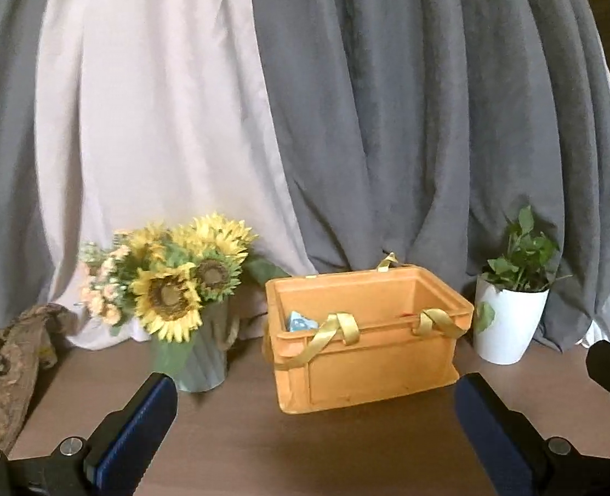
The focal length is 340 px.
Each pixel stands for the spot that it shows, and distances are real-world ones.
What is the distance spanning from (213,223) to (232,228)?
0.033m

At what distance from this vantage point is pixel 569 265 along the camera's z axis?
0.528m

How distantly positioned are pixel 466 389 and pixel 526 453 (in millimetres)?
37

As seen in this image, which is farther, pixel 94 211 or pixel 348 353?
pixel 94 211

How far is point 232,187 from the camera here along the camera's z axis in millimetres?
561

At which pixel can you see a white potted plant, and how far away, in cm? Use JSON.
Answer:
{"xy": [508, 324], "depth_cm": 48.8}

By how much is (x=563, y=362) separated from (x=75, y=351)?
3.383 feet

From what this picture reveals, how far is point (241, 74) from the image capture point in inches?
21.43

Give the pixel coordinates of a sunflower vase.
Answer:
(193, 357)

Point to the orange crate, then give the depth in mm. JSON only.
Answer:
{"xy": [374, 365], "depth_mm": 449}

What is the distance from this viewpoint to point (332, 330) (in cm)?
40.7

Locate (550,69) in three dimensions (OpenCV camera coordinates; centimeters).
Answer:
(45.4, -35.3, 44.3)

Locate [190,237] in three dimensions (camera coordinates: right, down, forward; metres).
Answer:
(-0.155, -0.016, 0.438)

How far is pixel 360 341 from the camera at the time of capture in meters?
0.426

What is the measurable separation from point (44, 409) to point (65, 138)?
0.500 meters

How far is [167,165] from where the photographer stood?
1.759 feet

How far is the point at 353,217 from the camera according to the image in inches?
23.14

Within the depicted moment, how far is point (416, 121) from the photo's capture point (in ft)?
1.889

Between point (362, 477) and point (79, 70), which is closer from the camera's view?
point (362, 477)
